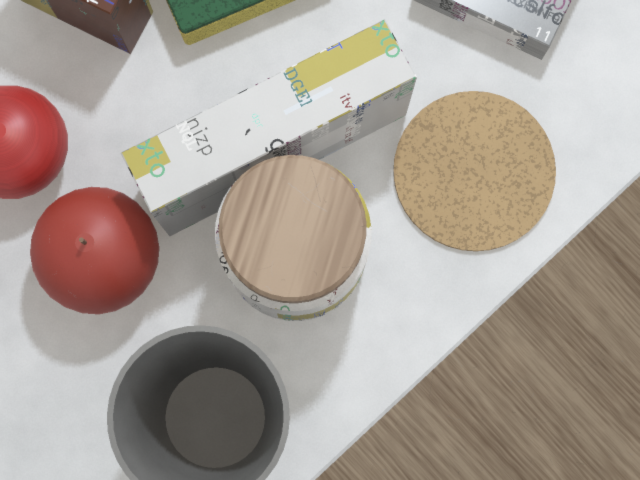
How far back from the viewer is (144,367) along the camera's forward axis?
25.90 inches

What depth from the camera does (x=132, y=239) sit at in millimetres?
697

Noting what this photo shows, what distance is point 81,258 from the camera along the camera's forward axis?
27.10 inches

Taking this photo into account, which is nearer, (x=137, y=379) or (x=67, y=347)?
(x=137, y=379)

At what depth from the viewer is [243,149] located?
26.52 inches

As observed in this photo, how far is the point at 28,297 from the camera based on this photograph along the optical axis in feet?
2.460

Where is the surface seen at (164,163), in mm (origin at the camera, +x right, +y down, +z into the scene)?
(-80, -40, 672)

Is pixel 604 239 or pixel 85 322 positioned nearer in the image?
pixel 85 322

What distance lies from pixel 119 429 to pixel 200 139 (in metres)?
0.154

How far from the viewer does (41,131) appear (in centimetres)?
71.1

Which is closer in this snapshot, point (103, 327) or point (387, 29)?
point (387, 29)

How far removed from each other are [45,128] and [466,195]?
0.793 feet

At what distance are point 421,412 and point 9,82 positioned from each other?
0.755m

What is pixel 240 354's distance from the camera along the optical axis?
673mm

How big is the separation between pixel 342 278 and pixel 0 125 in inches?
8.13

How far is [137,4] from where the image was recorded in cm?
73.4

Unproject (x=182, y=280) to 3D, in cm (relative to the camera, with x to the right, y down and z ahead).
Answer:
(-7.9, 2.3, 75.1)
